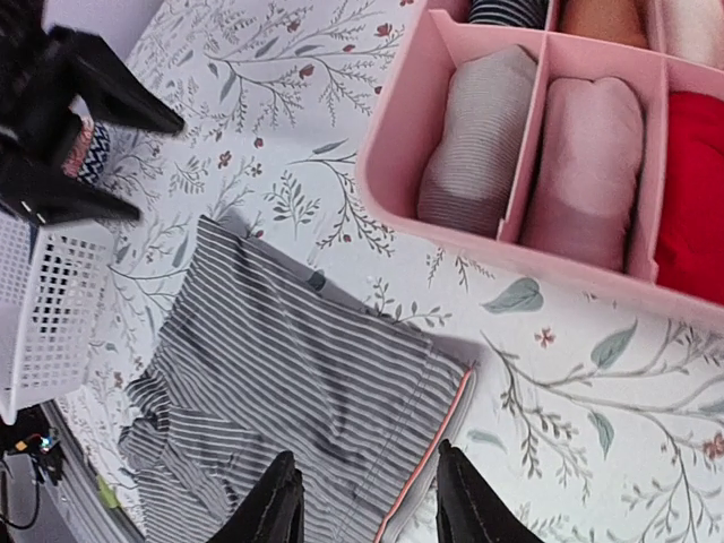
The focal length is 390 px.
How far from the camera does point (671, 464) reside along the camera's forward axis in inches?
5.61

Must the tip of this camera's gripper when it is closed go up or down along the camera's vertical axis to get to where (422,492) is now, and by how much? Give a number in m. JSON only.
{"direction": "down", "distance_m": 0.078}

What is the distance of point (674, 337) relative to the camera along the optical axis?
6.17 inches

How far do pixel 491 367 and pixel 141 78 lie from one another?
56.5cm

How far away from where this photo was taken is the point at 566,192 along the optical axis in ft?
0.509

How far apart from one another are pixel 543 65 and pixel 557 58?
1.7cm

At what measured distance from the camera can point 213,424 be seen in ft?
0.877

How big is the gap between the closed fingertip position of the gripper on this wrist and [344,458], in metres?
0.141

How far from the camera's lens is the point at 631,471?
5.99 inches

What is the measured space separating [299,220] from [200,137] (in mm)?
166

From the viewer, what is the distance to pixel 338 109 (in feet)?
0.902

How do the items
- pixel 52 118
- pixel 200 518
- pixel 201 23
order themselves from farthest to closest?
pixel 201 23 → pixel 200 518 → pixel 52 118

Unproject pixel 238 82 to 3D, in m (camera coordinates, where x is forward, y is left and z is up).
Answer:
(0.337, 0.124, 0.184)

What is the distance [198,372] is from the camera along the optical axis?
0.283m

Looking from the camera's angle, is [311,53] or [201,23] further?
[201,23]

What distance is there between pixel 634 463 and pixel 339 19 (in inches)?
15.54

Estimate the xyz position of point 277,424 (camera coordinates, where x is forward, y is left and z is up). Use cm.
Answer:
(24.5, 5.9, -10.6)

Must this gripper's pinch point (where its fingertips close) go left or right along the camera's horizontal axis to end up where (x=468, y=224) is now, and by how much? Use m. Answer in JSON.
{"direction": "right", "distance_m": 0.044}

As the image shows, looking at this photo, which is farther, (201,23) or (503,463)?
(201,23)

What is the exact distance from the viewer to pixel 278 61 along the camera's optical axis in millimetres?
318

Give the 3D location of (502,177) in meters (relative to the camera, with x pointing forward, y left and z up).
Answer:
(0.159, -0.061, 0.040)

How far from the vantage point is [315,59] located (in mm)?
298

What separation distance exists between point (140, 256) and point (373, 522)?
0.322m

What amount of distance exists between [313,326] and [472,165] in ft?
0.470

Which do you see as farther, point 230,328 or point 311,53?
point 311,53

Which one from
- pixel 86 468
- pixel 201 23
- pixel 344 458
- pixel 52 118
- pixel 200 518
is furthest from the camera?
pixel 201 23

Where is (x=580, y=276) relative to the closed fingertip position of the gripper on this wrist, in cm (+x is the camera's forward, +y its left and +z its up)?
(2.2, -7.1, 5.0)
